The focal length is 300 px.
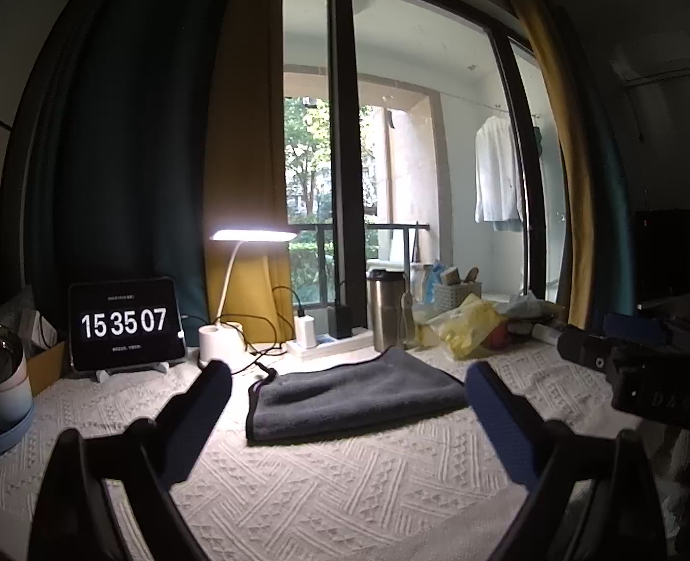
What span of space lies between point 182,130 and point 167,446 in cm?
62.8

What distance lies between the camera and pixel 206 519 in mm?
168

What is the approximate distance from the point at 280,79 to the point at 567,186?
1.135m

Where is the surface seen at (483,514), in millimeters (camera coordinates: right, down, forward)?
(113, 190, 167)

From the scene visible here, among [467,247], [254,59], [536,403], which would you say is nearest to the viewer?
[536,403]

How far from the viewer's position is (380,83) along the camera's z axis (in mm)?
2092

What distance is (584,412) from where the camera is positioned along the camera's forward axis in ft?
0.854

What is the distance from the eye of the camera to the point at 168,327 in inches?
20.26

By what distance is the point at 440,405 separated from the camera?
0.349 m

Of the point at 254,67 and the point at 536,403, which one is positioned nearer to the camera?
the point at 536,403

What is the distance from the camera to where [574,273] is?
93.1 cm

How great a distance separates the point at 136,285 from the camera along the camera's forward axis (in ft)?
1.655

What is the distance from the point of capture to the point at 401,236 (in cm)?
264.9

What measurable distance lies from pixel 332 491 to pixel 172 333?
0.451 metres

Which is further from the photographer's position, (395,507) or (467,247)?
(467,247)

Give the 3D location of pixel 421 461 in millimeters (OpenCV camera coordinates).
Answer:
(78, 184, 256)

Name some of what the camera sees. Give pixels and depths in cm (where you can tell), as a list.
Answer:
- white textured table cover (339, 493): 21.8 cm
- dark grey towel (356, 396)

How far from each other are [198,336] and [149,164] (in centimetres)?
38.6
